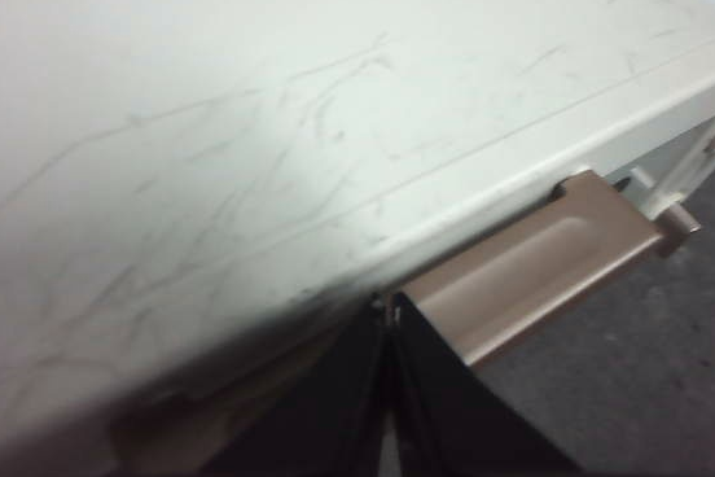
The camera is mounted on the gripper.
- Please tell me the depth of the beige bar handle seen at x=535, y=279 as seen from the camera. (in cm)
= 14
- Is the target, the beige bar handle seen at x=535, y=279, left or right of where the fingers are?
= right
